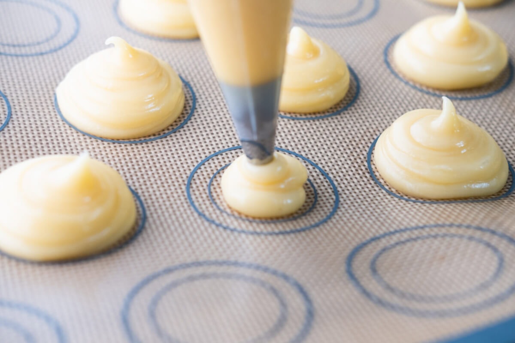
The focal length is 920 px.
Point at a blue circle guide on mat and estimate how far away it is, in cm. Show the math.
Location: (263, 221)
Edge pixels: (186, 193), (337, 205)
Apparent span = sqrt((337 - 186)^2 + (205 - 193)^2) = 151 px
Actual span ≈ 4.8 cm
Distance = focal length * actual span / apparent span = 920 * 4.8 / 151 = 29.2 cm
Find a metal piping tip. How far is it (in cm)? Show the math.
Location: (255, 118)
Edge pixels: (249, 85), (262, 164)
Apparent span = sqrt((262 - 249)^2 + (164 - 85)^2) = 80 px
Actual span ≈ 2.3 cm
Distance = focal length * actual span / apparent span = 920 * 2.3 / 80 = 26.4 cm
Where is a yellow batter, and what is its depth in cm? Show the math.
Location: (440, 156)
Edge pixels: (376, 145), (507, 169)
Apparent span = sqrt((507 - 376)^2 + (169 - 145)^2) = 133 px
Actual span ≈ 4.3 cm
Distance = focal length * actual span / apparent span = 920 * 4.3 / 133 = 29.7 cm
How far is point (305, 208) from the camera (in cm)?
29.3
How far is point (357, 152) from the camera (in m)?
0.32
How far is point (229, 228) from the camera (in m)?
0.28
